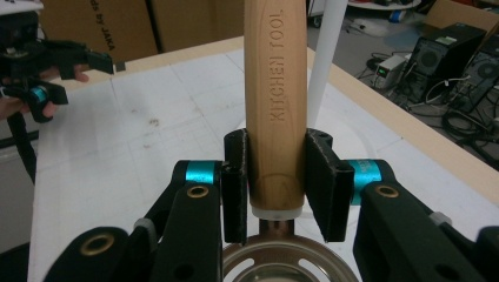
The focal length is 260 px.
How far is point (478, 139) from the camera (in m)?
1.302
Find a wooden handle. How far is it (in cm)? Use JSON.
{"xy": [274, 17], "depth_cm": 9.1}
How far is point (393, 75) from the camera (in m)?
1.592
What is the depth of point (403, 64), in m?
1.590
